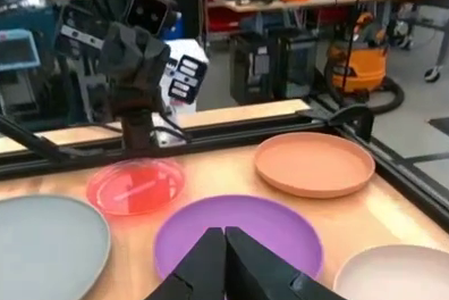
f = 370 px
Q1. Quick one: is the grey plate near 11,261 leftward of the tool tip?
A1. yes

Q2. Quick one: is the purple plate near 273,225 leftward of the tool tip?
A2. no

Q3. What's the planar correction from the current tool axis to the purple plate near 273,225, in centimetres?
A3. Shift 9.9 centimetres right and 16.3 centimetres down.

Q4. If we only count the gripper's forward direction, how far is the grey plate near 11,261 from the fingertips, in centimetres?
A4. 28.5 centimetres forward.

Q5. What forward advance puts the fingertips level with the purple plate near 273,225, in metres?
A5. Around 0.317 metres to go.

